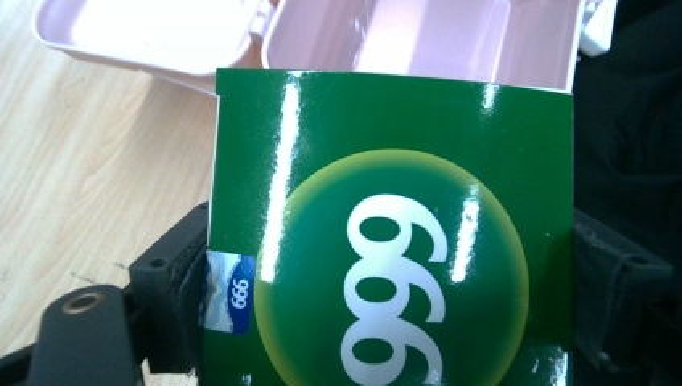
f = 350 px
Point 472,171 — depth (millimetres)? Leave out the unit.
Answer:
72
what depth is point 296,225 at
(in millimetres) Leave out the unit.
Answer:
72
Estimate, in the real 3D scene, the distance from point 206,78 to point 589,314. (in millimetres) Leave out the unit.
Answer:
197
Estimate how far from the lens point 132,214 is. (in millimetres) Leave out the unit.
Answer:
298
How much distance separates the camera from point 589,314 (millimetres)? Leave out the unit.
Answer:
69
